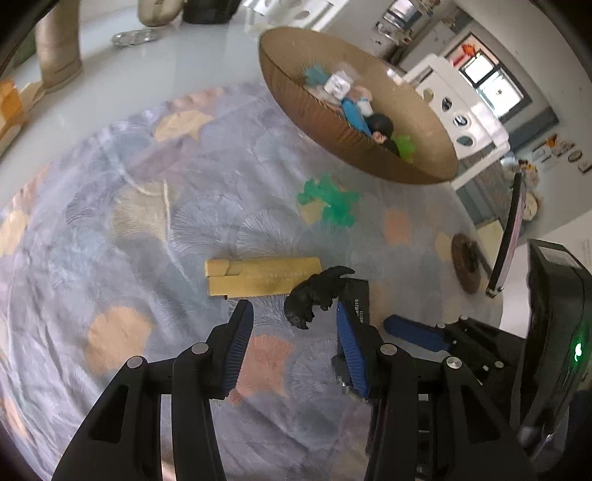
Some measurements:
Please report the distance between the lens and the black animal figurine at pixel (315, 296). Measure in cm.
Approx. 12.8 centimeters.
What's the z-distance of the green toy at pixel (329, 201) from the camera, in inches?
Approx. 6.9 inches.
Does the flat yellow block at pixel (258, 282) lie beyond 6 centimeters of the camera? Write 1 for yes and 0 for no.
1
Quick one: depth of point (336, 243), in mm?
Approx. 183 millimeters.
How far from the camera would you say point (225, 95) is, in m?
Approx. 0.191 meters.
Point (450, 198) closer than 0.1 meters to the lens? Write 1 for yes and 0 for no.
0
